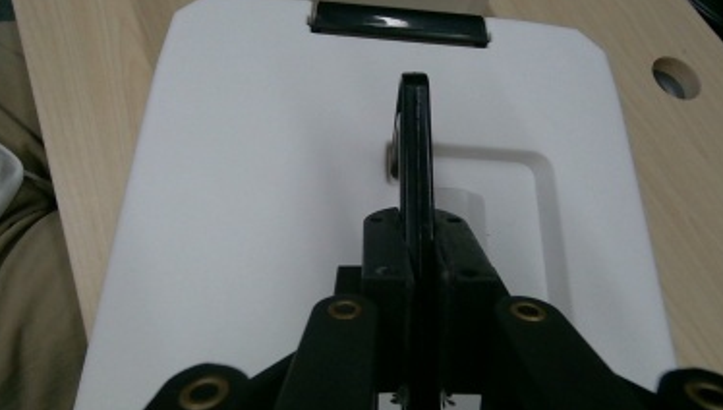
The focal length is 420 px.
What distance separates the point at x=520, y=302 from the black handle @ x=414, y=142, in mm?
50
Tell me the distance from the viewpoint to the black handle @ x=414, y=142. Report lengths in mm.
106
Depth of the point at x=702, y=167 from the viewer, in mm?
353
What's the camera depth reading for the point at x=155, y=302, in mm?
103
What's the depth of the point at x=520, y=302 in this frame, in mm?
71
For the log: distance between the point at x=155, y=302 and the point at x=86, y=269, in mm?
196
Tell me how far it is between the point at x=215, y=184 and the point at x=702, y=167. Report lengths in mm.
407
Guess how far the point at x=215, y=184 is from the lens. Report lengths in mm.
123
